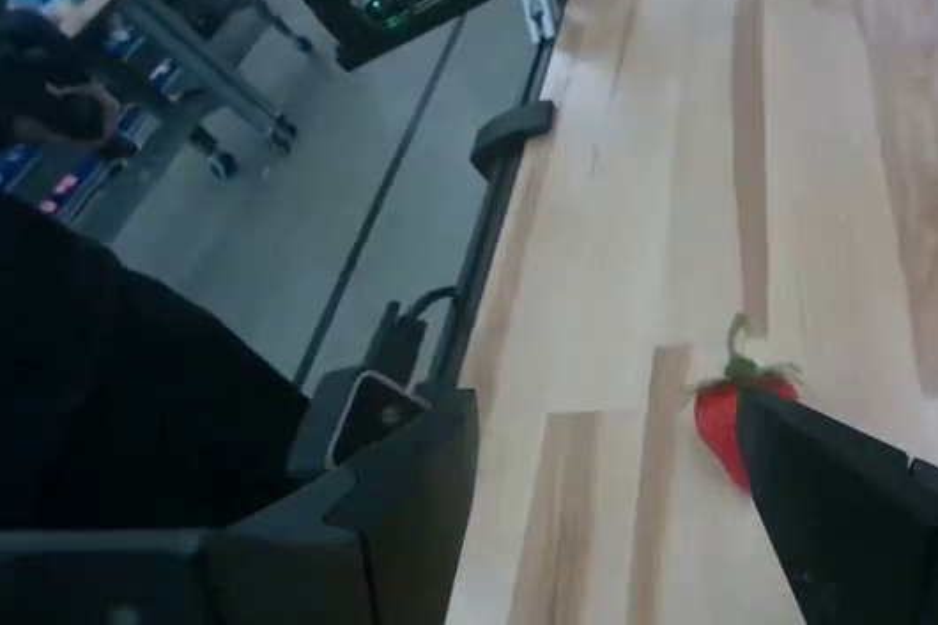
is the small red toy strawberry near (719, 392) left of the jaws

no

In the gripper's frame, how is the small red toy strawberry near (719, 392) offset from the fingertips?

right: 3.9 cm, down: 2.8 cm, forward: 5.8 cm

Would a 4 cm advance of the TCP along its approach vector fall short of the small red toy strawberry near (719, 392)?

yes

